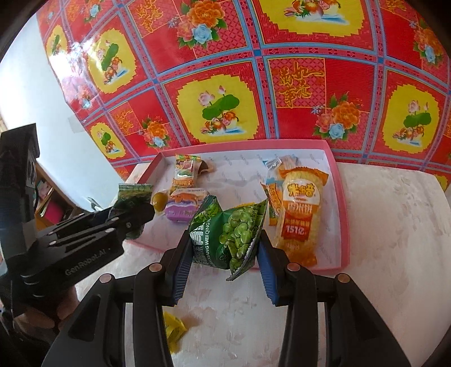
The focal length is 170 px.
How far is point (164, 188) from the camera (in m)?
0.282
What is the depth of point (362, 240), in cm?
14.2
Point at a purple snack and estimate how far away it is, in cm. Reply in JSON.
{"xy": [183, 203], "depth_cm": 22.3}
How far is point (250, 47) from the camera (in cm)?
14.6
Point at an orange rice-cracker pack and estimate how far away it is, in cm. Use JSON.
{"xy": [299, 218], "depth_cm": 14.7}
